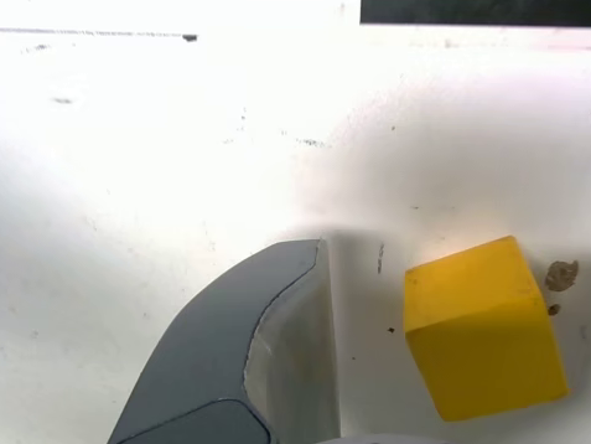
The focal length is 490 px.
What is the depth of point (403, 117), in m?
0.15
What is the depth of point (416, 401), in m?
0.21
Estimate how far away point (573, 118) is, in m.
0.14
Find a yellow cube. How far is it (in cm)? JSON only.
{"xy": [485, 328], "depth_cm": 14.2}
